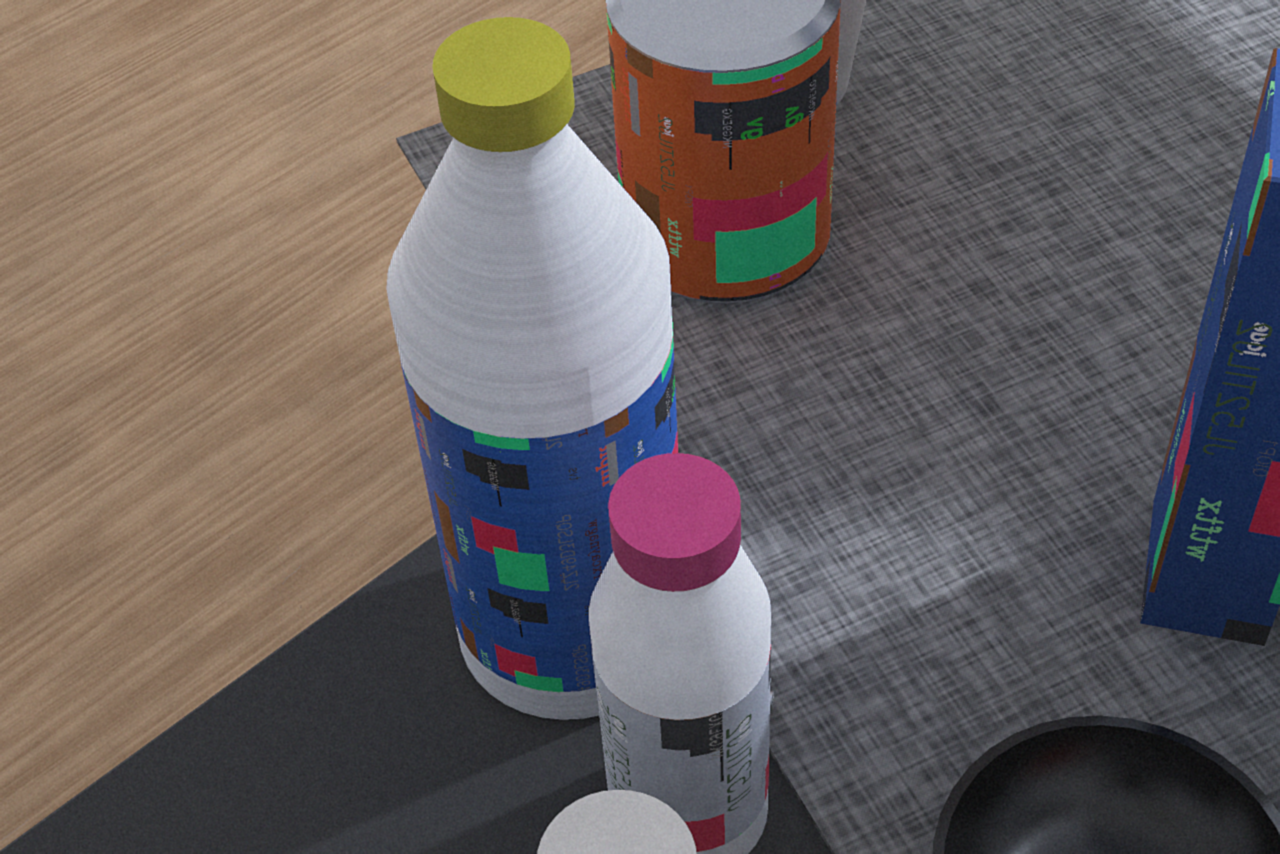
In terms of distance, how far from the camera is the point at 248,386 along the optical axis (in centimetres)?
149.8

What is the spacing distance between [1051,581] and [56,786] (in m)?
0.885

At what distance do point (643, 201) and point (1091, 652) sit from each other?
20.7 centimetres

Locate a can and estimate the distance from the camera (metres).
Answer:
(728,136), 0.599 metres

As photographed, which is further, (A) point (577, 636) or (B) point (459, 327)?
(A) point (577, 636)

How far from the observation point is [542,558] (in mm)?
497

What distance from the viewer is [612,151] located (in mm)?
715

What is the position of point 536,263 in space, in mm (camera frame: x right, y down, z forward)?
(-23, -37, 432)

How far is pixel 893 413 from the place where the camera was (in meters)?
0.627

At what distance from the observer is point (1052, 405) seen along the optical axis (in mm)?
627

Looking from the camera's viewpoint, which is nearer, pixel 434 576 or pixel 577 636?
pixel 577 636

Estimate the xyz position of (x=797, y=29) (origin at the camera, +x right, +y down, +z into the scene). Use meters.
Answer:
(0.048, -0.121, 0.583)

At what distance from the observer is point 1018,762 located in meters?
0.524

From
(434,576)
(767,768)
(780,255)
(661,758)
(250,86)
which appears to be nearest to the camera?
(661,758)

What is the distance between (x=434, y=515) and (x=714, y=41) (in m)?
0.173

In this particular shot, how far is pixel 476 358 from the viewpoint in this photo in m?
0.443

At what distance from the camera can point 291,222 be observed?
1615mm
